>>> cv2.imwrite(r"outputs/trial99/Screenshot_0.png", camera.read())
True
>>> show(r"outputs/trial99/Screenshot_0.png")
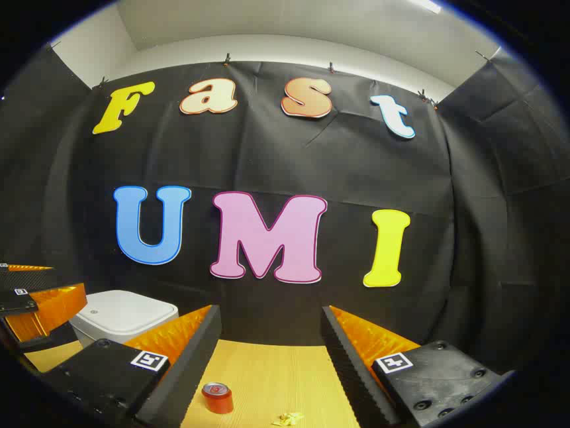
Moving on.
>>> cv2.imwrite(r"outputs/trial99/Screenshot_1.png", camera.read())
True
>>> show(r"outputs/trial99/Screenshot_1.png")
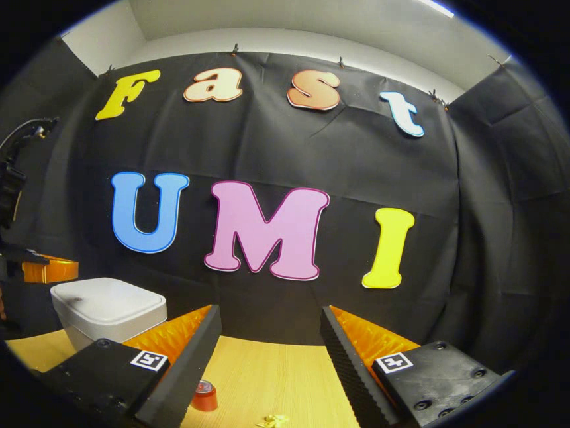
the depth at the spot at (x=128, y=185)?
579 mm
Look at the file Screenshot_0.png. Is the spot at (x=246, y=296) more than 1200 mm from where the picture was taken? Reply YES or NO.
NO
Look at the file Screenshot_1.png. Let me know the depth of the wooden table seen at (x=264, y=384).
424 mm
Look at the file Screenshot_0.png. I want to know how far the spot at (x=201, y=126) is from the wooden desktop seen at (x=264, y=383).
1051 mm
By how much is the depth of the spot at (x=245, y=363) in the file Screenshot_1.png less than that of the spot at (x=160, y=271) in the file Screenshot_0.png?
111 mm
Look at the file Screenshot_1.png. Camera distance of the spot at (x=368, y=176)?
712 mm
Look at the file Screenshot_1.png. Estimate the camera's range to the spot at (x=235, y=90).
706 mm
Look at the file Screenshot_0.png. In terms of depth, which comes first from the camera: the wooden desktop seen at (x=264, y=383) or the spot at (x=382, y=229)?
The wooden desktop seen at (x=264, y=383)
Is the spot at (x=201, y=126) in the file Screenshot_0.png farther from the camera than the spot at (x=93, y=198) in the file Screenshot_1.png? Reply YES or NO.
YES
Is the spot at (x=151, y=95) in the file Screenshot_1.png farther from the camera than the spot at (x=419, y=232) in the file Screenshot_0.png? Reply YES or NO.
NO
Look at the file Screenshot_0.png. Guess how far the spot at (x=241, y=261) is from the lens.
673 mm
